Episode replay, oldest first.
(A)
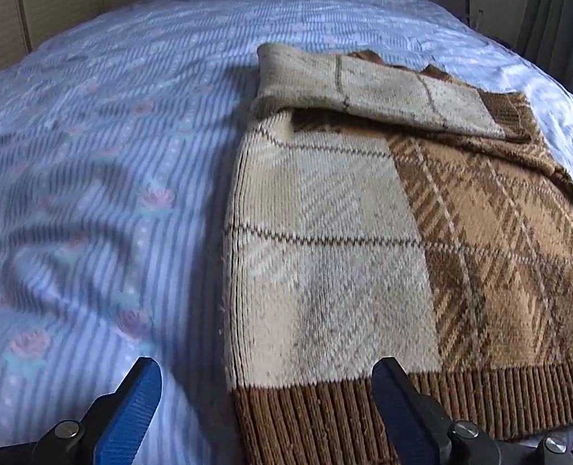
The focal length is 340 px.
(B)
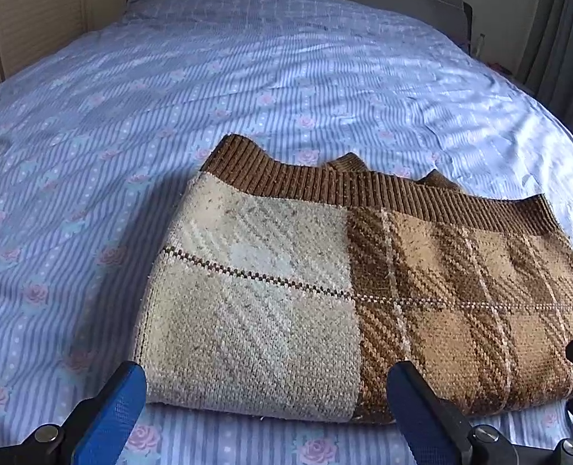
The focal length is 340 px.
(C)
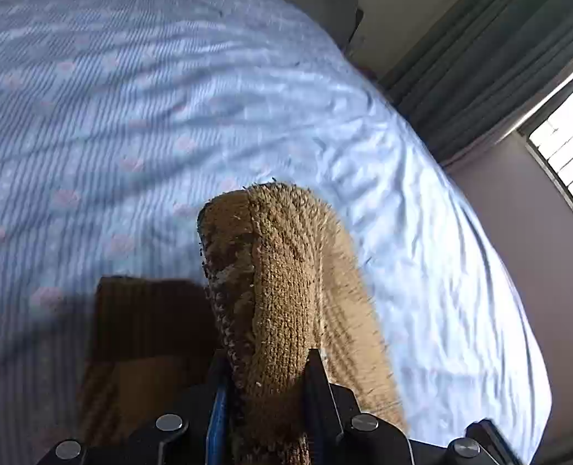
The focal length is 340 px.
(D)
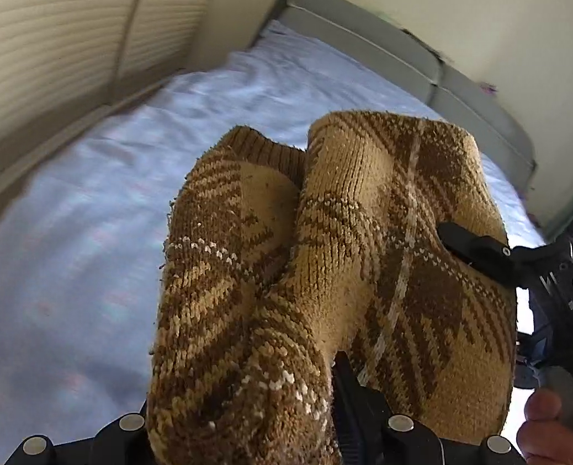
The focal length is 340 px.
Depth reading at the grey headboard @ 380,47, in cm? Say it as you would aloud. One hundred fifty-nine centimetres
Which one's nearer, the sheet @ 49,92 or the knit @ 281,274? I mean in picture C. The knit
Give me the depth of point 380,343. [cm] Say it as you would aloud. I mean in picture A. Seventeen centimetres
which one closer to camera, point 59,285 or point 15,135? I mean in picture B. Point 59,285
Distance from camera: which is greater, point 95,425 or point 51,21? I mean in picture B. Point 51,21
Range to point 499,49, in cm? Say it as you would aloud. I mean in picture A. One hundred eight centimetres
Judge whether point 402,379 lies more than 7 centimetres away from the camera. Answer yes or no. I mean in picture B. Yes
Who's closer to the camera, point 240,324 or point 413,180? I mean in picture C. Point 240,324
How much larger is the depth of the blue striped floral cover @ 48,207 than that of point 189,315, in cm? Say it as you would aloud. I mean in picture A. Four centimetres
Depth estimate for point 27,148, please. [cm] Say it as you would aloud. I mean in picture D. Eighty-five centimetres
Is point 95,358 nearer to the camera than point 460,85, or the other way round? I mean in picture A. Point 95,358
